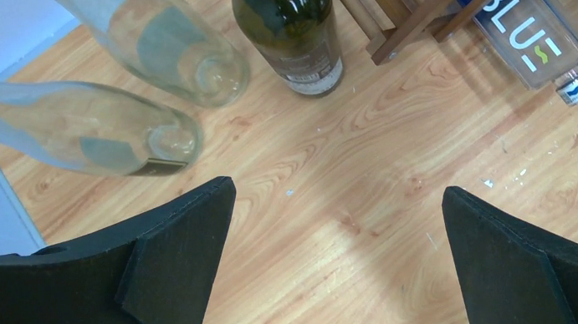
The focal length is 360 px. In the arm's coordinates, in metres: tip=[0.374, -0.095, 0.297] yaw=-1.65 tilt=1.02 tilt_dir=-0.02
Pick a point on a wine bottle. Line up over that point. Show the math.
Wine bottle: at (84, 126)
Going straight down, the gripper lands at: (362, 192)
Gap right in the image ~ -0.207 m
Gap up in the image ~ 0.045 m
Image right, in the arm's axes = (cos(yaw), sin(yaw)) = (cos(-1.65), sin(-1.65)) = (-0.079, -0.997)
Image up, in the arm's axes = (-sin(yaw), cos(yaw)) = (0.997, -0.079)
Move = gap right * image right + gap up * image up = -0.207 * (-0.079, -0.997) + 0.045 * (0.997, -0.079) = (0.061, 0.203) m
Target = tip + move = (0.374, -0.095) + (0.061, 0.203) = (0.435, 0.108) m
Length of the move = sqrt(0.061**2 + 0.203**2) = 0.212 m
Lined up before moving (within 0.02 m)? 0.212 >= 0.02, so no
